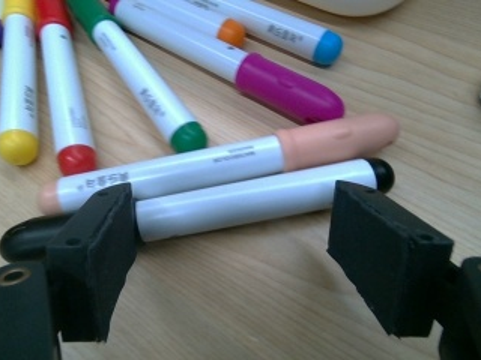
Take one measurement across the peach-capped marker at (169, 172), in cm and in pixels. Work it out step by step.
Actual size ~ 13.6 cm
Opposite edges: (37, 198), (399, 128)
Size in pixels = sqrt((399 - 37)**2 + (198 - 128)**2) = 369 px
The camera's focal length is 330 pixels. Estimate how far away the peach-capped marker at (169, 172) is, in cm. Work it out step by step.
Depth = focal length * actual size / size in pixels = 330 * 13.6 / 369 = 12.2 cm
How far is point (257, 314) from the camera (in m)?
0.10
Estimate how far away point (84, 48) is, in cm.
17.6
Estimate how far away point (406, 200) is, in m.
0.12
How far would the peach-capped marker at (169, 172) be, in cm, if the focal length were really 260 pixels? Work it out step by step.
Depth = focal length * actual size / size in pixels = 260 * 13.6 / 369 = 9.6 cm
